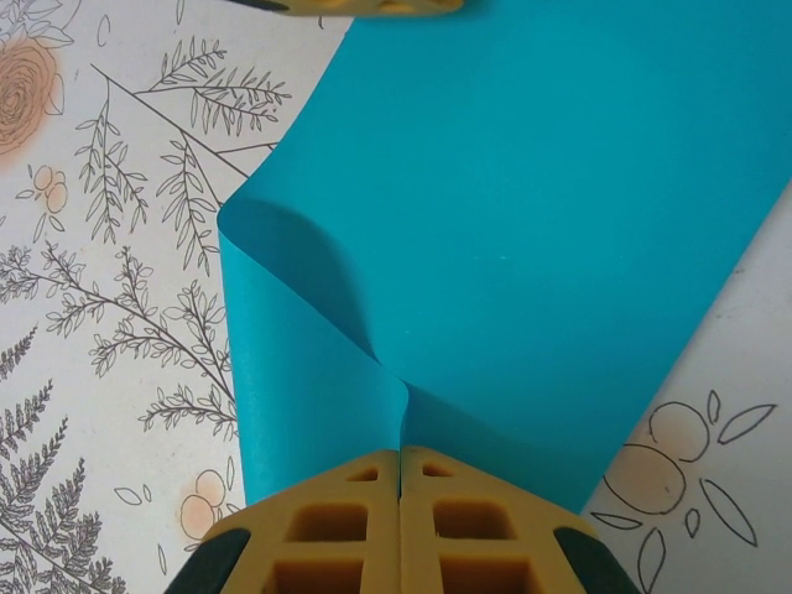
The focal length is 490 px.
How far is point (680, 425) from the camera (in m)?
0.082
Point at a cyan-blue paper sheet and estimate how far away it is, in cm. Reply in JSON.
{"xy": [512, 197], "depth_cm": 9.5}
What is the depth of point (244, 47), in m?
0.130
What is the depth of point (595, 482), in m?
0.085
